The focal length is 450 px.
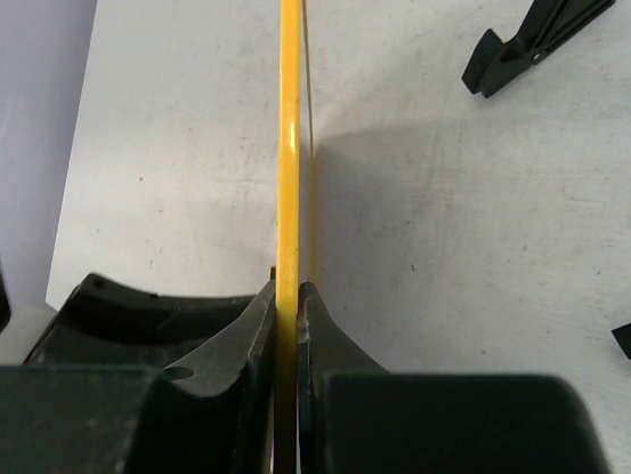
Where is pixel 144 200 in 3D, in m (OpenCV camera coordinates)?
(-0.198, -0.042, 0.513)

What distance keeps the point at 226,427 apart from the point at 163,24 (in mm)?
572

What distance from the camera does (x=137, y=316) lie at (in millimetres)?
249

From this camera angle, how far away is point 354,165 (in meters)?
0.312

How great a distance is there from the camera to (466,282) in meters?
0.249

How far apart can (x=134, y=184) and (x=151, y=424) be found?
0.539m

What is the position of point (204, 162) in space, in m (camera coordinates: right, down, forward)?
(-0.109, -0.073, 0.438)

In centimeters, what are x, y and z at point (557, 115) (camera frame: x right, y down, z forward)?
(12.3, -6.1, 22.8)

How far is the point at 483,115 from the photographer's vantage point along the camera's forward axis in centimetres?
25.4

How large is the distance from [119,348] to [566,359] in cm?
21.4

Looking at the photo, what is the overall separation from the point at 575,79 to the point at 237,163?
26.8 cm

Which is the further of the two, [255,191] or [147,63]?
[147,63]

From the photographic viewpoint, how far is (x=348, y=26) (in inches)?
13.09

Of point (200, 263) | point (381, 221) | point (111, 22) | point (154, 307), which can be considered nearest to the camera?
point (154, 307)

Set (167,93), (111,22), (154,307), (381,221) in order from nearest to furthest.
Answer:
(154,307)
(381,221)
(167,93)
(111,22)

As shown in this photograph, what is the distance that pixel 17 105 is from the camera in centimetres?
67.4

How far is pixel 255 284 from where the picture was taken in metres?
0.366

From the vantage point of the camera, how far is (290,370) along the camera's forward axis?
0.106 m

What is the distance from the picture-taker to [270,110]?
38.0 cm

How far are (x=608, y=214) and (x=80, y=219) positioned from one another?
2.098ft

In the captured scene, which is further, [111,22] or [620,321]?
[111,22]

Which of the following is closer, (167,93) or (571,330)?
(571,330)

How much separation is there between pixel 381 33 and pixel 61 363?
279mm
